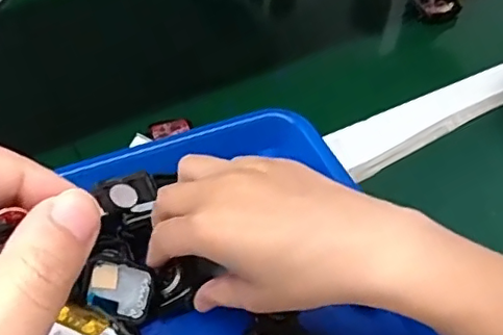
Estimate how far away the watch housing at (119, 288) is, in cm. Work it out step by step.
Endpoints: (88, 279), (151, 299)
True span ≈ 4.0 cm
Span in pixels = √((151 − 88)² + (299 − 279)²) = 66 px
Focal length ≈ 600 px
Depth = focal length × true span ÷ span in pixels = 600 × 4.0 ÷ 66 = 36.4 cm
